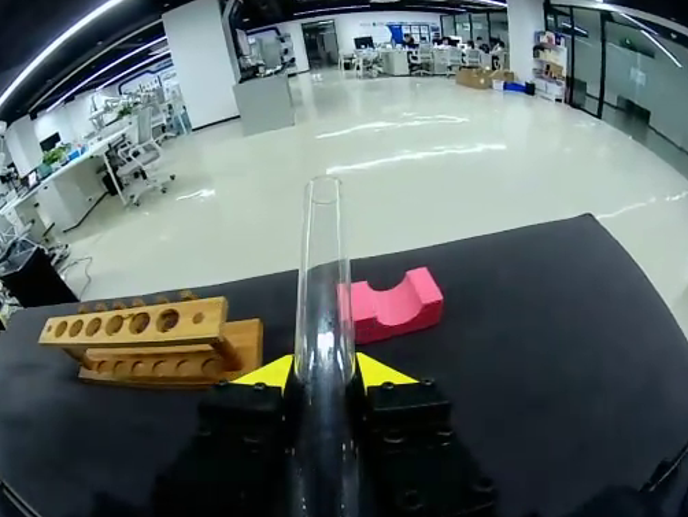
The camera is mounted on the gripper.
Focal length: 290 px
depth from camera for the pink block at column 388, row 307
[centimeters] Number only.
24.6
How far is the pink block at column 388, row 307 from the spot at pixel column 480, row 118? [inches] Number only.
150.3
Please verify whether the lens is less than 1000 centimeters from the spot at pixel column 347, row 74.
Yep.
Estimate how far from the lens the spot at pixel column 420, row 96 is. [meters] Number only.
3.924
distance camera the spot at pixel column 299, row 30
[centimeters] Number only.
477.8
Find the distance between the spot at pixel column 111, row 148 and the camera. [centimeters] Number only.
228.3
